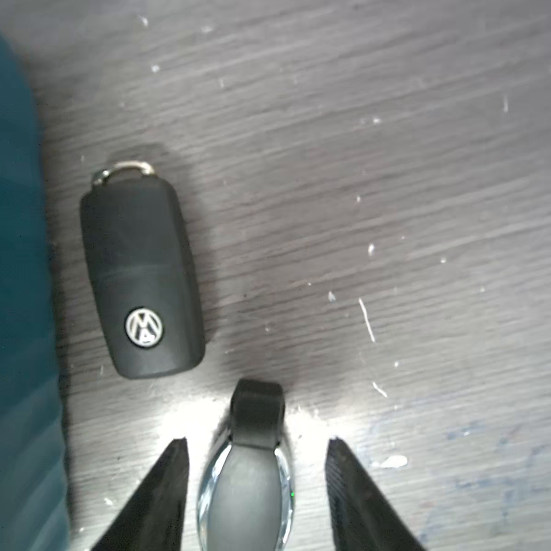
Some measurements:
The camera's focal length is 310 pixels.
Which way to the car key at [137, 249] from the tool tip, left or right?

left

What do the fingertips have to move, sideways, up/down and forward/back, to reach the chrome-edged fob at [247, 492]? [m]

0.007 to the left, 0.022 down, 0.002 forward

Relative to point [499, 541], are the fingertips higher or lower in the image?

higher

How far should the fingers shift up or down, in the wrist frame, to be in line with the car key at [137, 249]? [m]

0.050 up

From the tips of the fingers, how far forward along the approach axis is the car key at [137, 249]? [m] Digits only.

0.031

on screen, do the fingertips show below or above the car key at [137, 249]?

below

